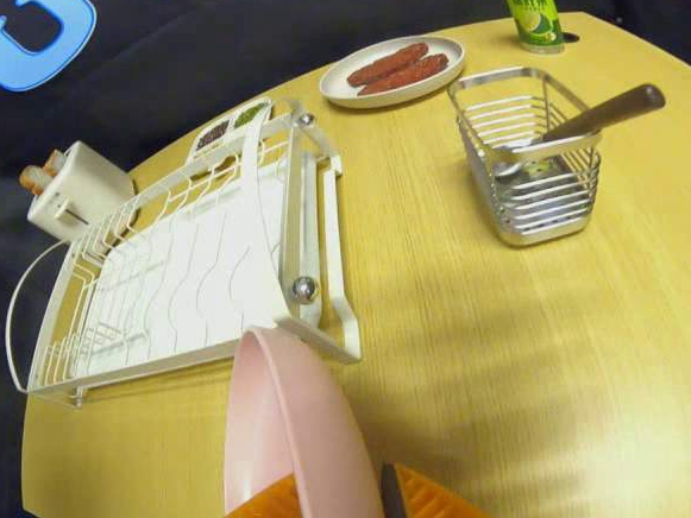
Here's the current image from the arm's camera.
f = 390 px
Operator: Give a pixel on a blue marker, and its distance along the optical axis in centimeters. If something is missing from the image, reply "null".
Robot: null
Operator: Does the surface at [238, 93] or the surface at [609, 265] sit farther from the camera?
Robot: surface at [238, 93]
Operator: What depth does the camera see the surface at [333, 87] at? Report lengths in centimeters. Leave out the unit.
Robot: 50.8
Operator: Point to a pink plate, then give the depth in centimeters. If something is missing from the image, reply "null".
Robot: [301, 454], 9.0 cm
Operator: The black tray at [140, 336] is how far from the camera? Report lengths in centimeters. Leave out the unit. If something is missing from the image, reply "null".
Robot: null
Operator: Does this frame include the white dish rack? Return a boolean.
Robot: True
